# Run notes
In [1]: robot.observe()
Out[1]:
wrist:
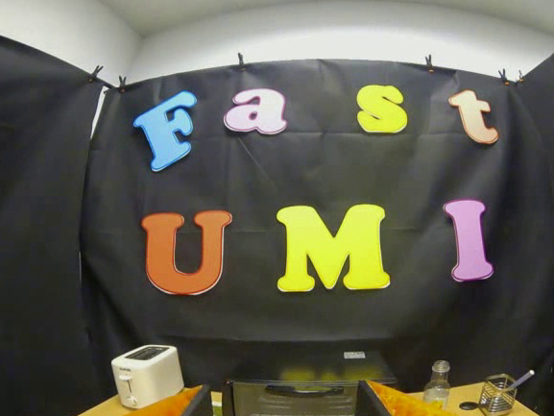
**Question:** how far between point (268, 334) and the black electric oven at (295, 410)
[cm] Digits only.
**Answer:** 38.4

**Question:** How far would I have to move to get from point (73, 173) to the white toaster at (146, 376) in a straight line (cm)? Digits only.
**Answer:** 80.6

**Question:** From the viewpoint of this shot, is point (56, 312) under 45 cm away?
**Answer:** No.

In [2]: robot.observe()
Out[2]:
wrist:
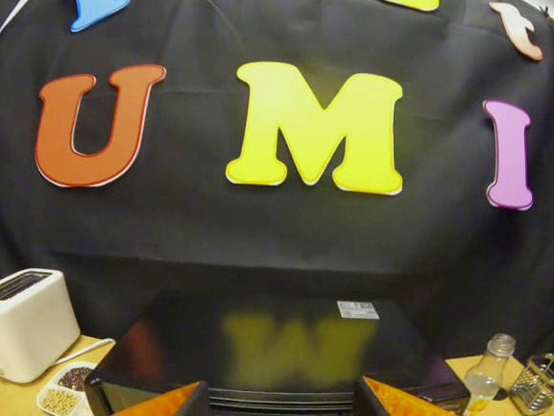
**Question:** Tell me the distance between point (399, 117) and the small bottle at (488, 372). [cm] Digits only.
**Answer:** 51.8

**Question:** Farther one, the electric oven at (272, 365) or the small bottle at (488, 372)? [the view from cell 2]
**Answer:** small bottle

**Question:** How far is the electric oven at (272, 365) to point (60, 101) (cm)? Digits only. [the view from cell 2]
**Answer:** 72.1

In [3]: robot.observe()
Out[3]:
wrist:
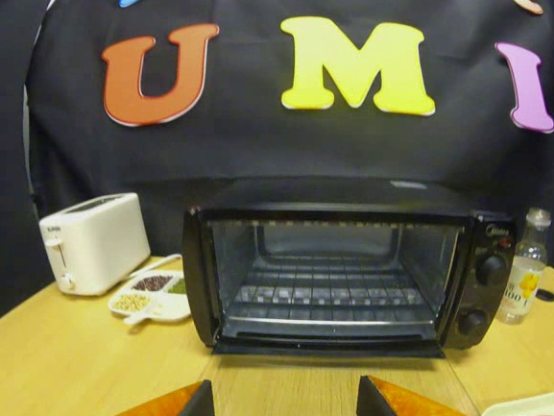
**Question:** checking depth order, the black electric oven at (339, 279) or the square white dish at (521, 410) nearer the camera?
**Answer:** square white dish

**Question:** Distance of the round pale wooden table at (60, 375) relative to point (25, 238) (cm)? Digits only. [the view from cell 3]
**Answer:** 57.7

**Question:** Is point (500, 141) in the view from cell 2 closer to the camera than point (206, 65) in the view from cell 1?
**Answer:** Yes.

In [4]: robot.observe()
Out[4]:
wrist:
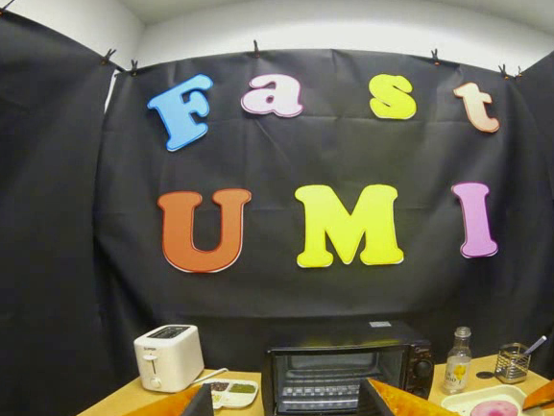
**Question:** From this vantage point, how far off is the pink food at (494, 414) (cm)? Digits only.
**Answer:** 34.9

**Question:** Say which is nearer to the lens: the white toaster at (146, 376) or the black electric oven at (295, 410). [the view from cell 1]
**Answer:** black electric oven

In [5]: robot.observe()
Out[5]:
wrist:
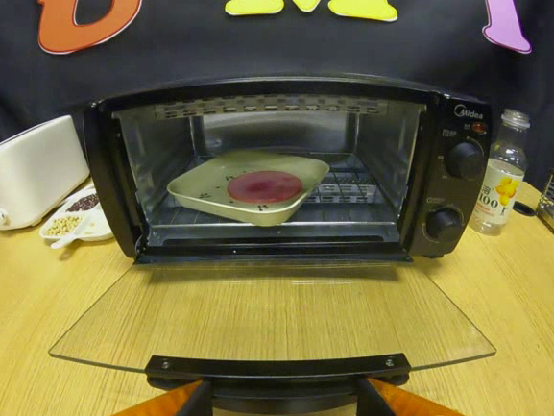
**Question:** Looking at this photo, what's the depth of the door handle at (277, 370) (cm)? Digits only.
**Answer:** 13.5

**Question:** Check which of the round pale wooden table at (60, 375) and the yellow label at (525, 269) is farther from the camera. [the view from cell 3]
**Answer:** yellow label

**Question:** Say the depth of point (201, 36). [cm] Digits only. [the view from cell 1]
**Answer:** 142.8

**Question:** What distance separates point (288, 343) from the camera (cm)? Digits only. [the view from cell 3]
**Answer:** 29.7

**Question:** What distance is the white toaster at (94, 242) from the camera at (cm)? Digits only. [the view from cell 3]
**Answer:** 44.4

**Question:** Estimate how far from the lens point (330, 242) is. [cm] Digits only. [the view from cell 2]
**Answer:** 55.0

